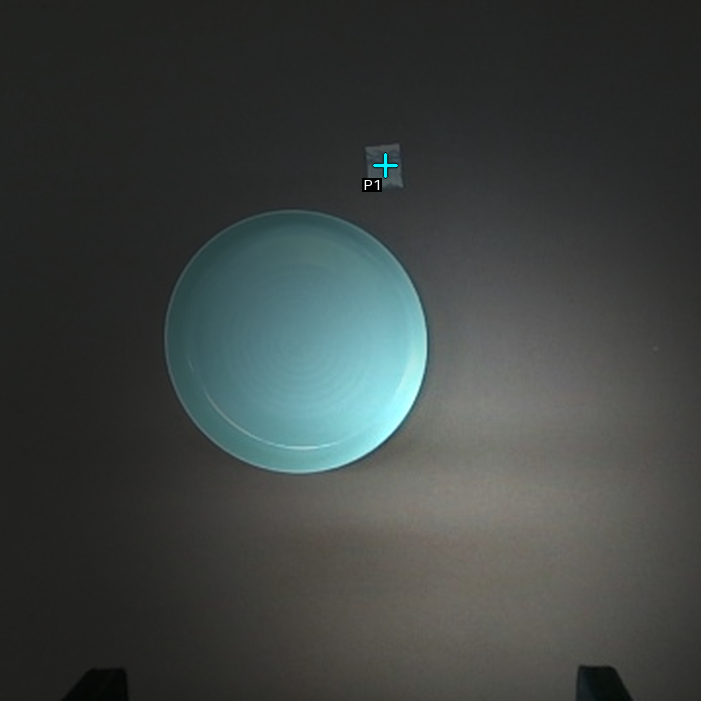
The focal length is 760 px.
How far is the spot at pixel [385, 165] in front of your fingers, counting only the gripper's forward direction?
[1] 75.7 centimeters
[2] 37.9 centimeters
2
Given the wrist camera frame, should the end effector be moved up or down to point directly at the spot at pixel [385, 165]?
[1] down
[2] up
2
